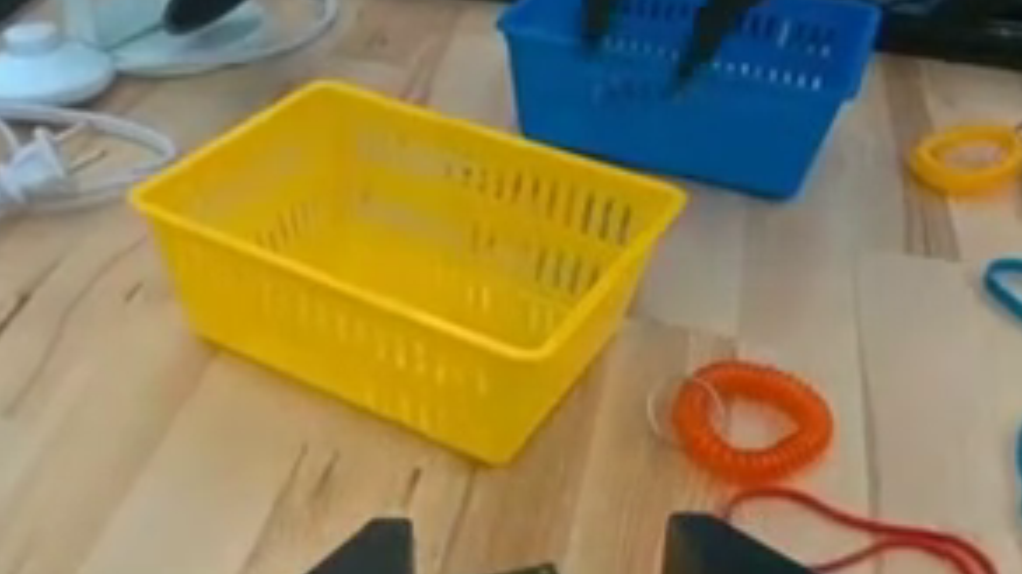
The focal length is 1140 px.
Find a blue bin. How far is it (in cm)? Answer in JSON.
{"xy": [733, 134], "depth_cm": 48.1}
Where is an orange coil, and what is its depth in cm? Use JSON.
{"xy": [733, 379], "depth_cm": 38.8}
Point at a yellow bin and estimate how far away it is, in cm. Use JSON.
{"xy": [407, 253], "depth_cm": 44.1}
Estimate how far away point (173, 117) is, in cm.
53.0
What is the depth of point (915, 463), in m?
0.365
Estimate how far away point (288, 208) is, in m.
0.433
